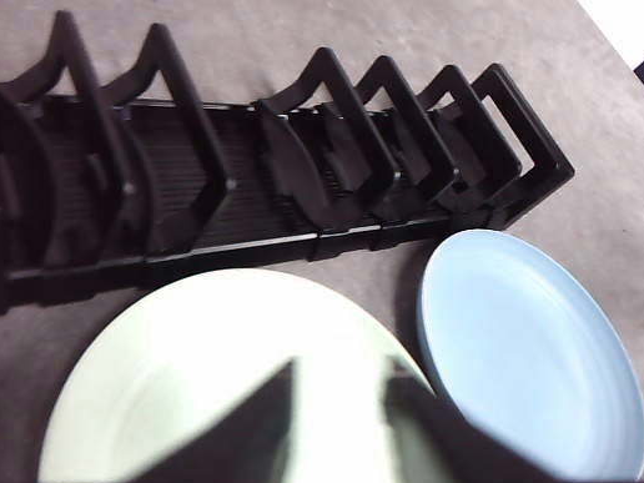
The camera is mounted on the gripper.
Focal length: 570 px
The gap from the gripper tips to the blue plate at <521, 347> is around 323 millimeters.
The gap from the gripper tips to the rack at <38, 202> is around 204 millimeters.
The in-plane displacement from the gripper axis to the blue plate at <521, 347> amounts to 133 millimeters right and 138 millimeters down.
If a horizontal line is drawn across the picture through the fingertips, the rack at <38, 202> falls above it.
